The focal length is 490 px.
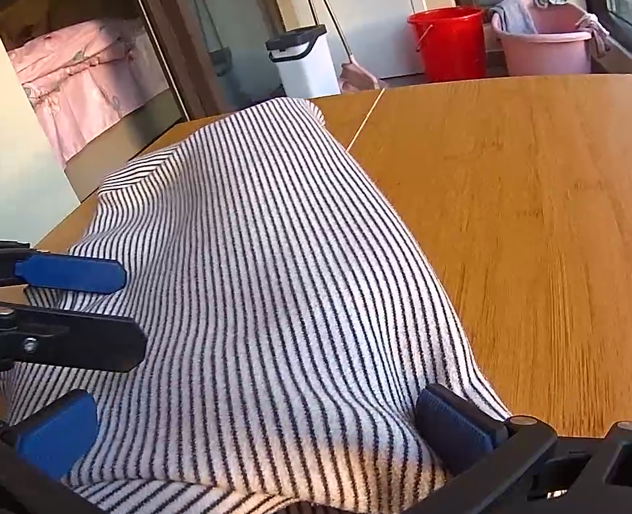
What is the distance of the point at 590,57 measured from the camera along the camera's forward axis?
1.516 meters

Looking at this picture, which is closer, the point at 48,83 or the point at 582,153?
the point at 582,153

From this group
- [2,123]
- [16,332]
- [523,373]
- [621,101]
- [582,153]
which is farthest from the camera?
[2,123]

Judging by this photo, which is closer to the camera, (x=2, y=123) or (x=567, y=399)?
(x=567, y=399)

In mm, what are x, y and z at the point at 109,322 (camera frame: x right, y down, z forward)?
(-67, 21, 152)

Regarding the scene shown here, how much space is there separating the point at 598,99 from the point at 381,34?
2.028 metres

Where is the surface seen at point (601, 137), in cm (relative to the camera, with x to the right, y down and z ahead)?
(20.3, -8.5, 29.9)

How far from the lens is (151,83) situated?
2191 millimetres

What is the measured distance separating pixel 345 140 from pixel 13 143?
75.8cm

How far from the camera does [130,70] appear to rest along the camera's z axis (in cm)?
202.3

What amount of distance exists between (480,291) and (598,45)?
173.4 cm

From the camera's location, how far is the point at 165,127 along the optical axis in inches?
93.66

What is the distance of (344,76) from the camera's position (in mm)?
2151

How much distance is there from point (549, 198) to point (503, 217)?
35 millimetres

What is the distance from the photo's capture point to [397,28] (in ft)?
6.982

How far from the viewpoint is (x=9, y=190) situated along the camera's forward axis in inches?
32.30

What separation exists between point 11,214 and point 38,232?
76 millimetres

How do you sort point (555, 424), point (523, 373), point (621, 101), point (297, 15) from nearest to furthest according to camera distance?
point (555, 424) → point (523, 373) → point (621, 101) → point (297, 15)

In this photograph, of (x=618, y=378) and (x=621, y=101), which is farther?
(x=621, y=101)

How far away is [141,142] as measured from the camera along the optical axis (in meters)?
2.198

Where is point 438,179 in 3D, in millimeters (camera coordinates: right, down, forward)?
(78, -50, 306)

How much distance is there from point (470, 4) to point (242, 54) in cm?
111.1

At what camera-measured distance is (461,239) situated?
0.813ft
